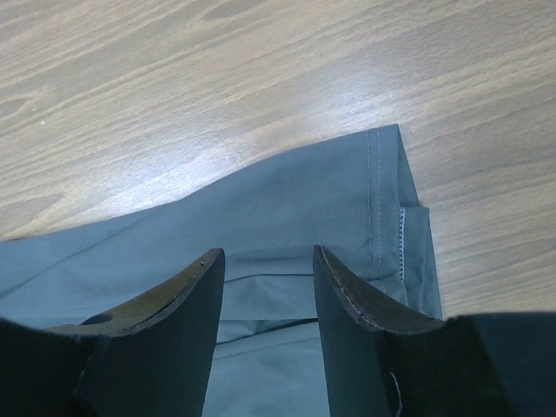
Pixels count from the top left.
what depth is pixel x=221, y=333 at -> Seen from the camera, pixel x=221, y=333 lies at a depth of 252 millimeters.
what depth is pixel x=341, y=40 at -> Seen from the camera, pixel x=341, y=40 lies at a depth of 213 millimeters.
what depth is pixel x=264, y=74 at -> Seen from the camera, pixel x=264, y=74 lies at a depth of 222 millimeters.
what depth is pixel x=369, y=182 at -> Seen from the camera, pixel x=369, y=182 lies at a depth of 219 millimeters.
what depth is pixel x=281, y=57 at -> Seen from the camera, pixel x=281, y=57 lies at a depth of 219 millimeters.
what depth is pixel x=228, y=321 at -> Seen from the camera, pixel x=228, y=321 lies at a depth of 250 millimeters.
